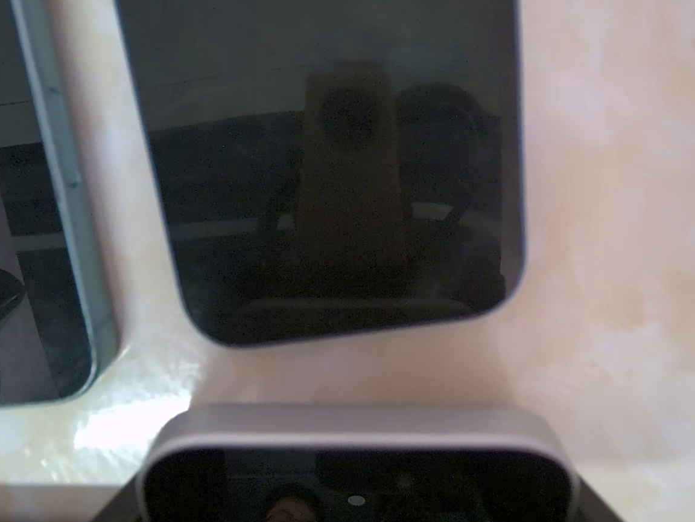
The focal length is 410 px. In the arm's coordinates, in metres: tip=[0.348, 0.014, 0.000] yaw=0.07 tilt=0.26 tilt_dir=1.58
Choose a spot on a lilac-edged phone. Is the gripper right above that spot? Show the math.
Lilac-edged phone: at (357, 508)
Where the gripper would land: (345, 450)
Gap right in the picture ≈ 0.002 m
Gap up in the picture ≈ 0.003 m
Picture right, in the arm's axes = (cos(yaw), sin(yaw)) = (cos(0.07), sin(0.07)) = (0.998, 0.070)
Picture up, in the arm's axes = (-sin(yaw), cos(yaw)) = (-0.070, 0.998)
Move = gap right × picture right + gap up × picture up = 0.002 × (0.998, 0.070) + 0.003 × (-0.070, 0.998) = (0.002, 0.003) m
New position = tip + move = (0.348, 0.014) + (0.002, 0.003) = (0.350, 0.017) m
Length of the move = √(0.002² + 0.003²) = 0.004 m
Lined up (within 0.02 m)? 0.004 < 0.02, so yes
